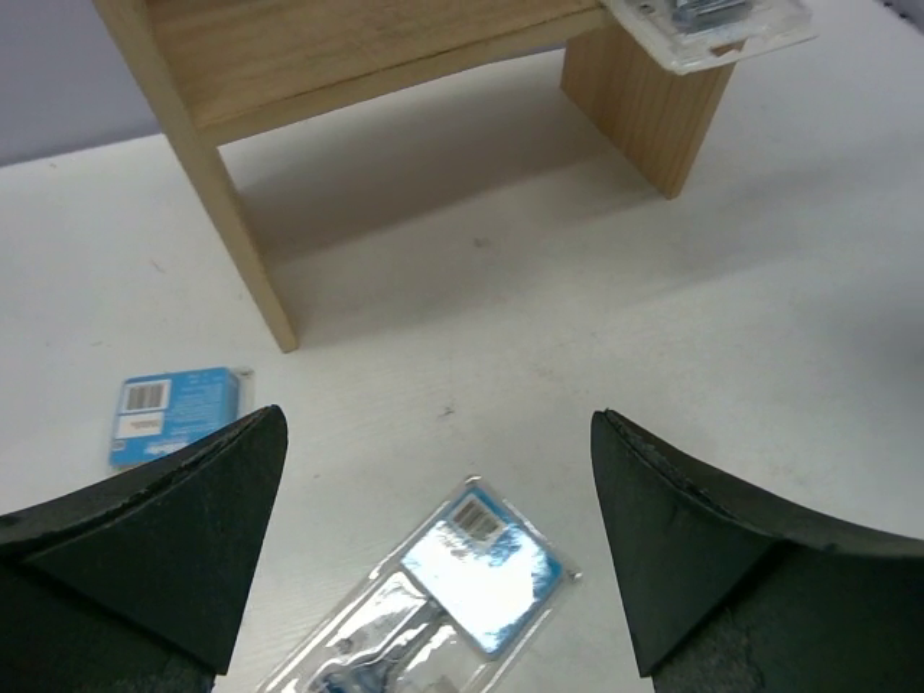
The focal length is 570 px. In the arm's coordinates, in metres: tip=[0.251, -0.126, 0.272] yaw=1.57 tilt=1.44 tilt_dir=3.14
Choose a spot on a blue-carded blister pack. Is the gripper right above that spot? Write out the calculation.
Blue-carded blister pack: at (168, 410)
Where the gripper would land: (454, 586)
Error right in the picture ≈ -0.213 m
Error up in the picture ≈ 0.117 m
Picture right, in the arm's axes = (cos(yaw), sin(yaw)) = (cos(1.57), sin(1.57)) = (0.001, 1.000)
Picture up, in the arm's axes = (-sin(yaw), cos(yaw)) = (-1.000, 0.001)
Move = error right × picture right + error up × picture up = -0.213 × (0.001, 1.000) + 0.117 × (-1.000, 0.001) = (-0.117, -0.213) m
Goal = tip + move = (0.251, -0.126) + (-0.117, -0.213) = (0.134, -0.339) m
Distance to move = √((-0.117)² + (-0.213)²) = 0.243 m
Lined up (within 0.02 m)? 0.243 ≥ 0.02, so no
